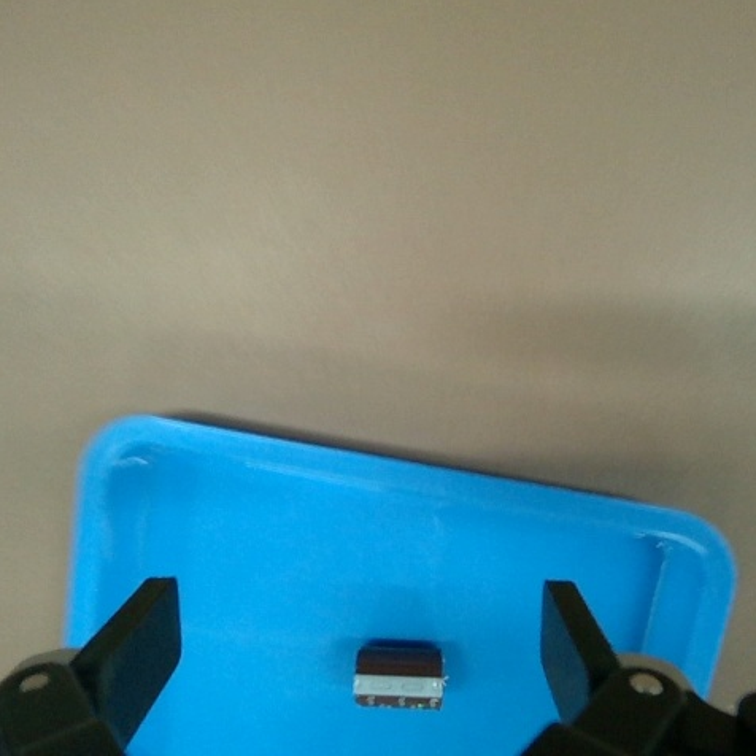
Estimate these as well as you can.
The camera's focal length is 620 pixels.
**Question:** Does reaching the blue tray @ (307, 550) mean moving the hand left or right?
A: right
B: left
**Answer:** B: left

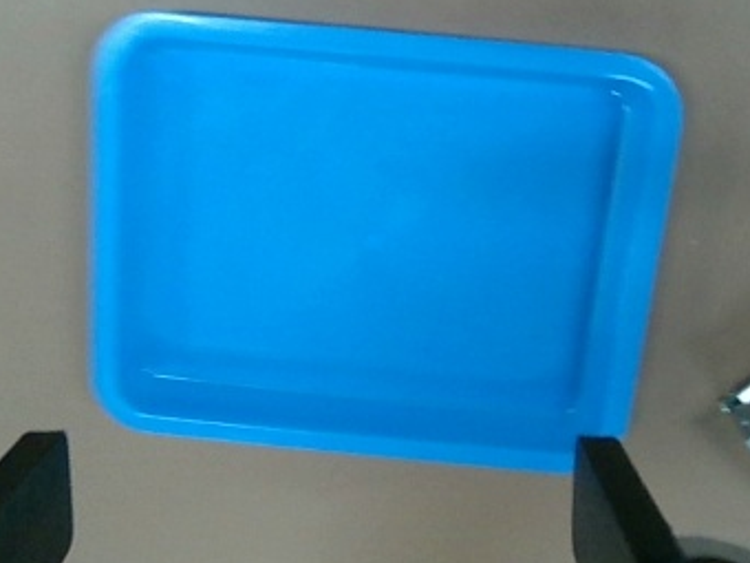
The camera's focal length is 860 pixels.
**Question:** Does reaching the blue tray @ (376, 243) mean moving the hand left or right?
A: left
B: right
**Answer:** B: right

